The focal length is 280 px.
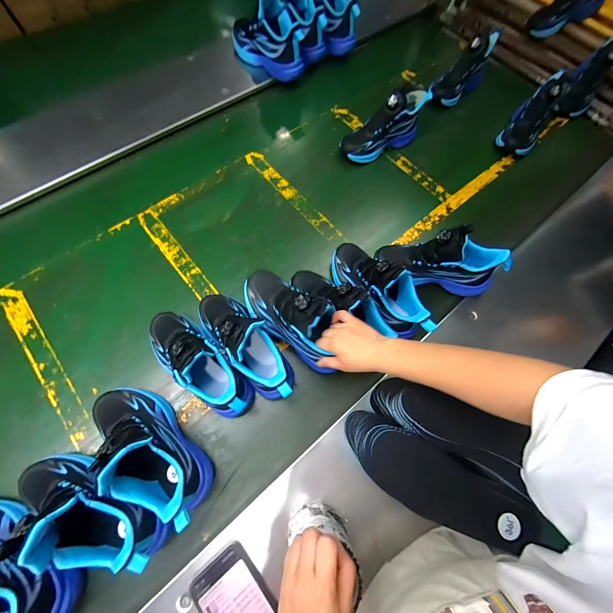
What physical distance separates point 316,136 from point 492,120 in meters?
0.856

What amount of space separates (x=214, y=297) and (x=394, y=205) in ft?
1.627

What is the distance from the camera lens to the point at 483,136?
3.812ft

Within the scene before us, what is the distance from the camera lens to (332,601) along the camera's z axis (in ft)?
0.815

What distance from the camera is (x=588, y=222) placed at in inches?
41.34

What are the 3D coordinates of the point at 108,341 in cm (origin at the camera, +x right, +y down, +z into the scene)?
(-37.4, 6.7, 52.2)

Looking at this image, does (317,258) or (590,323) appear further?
(590,323)

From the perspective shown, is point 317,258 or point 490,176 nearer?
point 317,258

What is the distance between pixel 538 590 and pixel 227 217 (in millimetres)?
690

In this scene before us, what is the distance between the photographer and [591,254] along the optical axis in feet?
3.601

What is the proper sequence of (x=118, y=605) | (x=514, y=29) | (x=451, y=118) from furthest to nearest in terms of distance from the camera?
(x=514, y=29), (x=451, y=118), (x=118, y=605)

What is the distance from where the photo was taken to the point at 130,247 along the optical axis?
1.991 ft

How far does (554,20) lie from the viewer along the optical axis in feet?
3.161

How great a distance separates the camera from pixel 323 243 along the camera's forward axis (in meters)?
0.638

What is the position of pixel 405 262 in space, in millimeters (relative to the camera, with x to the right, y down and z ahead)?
(200, -88, 557)

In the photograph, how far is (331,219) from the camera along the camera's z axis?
66.9 centimetres

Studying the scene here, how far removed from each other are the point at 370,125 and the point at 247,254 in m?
0.447

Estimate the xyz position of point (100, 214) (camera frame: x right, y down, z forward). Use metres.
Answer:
(-0.485, -0.216, 0.654)

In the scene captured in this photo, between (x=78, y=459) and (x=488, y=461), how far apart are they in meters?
0.588

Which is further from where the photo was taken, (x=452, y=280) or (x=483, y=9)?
(x=483, y=9)

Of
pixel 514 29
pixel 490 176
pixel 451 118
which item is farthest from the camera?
pixel 514 29

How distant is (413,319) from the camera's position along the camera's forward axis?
47.2cm

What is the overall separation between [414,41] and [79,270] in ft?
5.148
